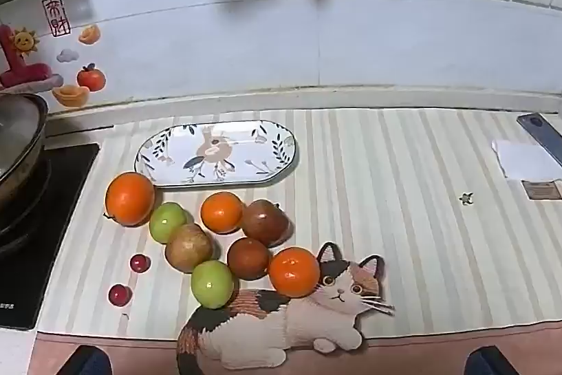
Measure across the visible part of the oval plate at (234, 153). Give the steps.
True span ~ 28.3 cm
Opposite edges: (136, 159), (296, 150)
Span in pixels = sqrt((296 - 136)**2 + (159 - 150)**2) = 160 px
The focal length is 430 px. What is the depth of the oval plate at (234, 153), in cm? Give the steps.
Depth = focal length * true span / span in pixels = 430 * 28.3 / 160 = 76.1 cm
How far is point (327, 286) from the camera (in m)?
0.566
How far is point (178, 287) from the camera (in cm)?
57.4
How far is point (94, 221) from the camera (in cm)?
66.1
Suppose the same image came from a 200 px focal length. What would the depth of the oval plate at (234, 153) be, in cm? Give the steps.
Depth = focal length * true span / span in pixels = 200 * 28.3 / 160 = 35.4 cm
